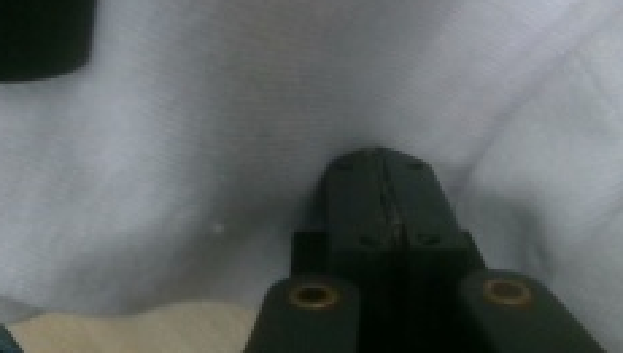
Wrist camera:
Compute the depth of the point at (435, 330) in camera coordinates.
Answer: Around 7.6 centimetres.
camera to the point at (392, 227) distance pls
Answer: Around 7.9 centimetres.
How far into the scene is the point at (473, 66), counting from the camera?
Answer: Around 9.4 centimetres.
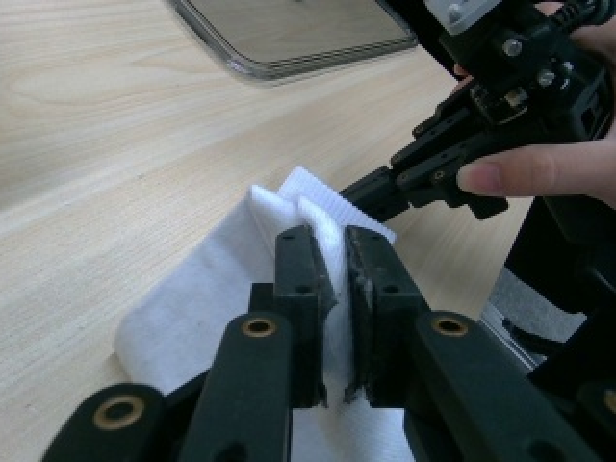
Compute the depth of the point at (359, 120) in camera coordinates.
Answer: Around 33.6 centimetres.
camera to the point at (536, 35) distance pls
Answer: Around 16.6 centimetres.
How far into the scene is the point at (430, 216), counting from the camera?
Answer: Around 31.4 centimetres.
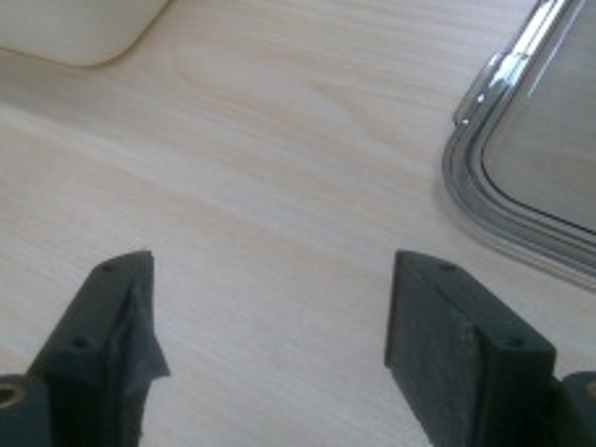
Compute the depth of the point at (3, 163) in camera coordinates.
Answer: Around 22.7 centimetres.
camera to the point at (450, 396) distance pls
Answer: Around 8.5 centimetres.
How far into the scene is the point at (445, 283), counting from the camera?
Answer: Around 9.2 centimetres.
